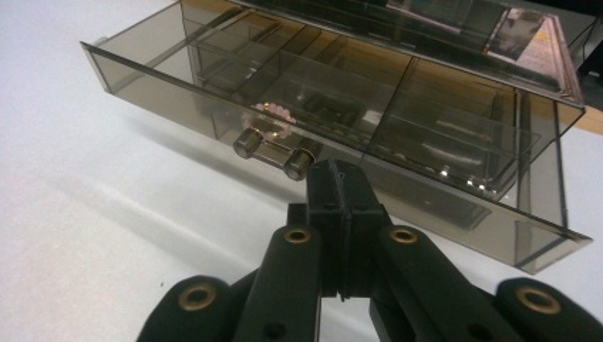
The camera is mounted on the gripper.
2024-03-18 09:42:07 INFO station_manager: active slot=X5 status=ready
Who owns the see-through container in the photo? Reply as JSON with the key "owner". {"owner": "can't tell from the photo"}
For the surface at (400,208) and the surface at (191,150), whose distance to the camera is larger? The surface at (191,150) is farther.
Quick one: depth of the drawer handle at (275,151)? It's about 13.9 centimeters away.
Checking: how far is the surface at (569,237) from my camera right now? Depth: 10.1 centimeters.
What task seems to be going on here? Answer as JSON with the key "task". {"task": "using the gripper to open or close a clear drawer by its handle"}
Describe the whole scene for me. A black gripper reaches in from the bottom of the view toward a smoky, see-through box with an open drawer on a white surface. The drawer is split into sections, with a pinkish beaded item and some small shiny things visible through the plastic. Part of a wooden surface and a dark background show behind it.
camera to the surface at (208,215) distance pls Looks like 20.5 centimeters.
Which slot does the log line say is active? Slot X5
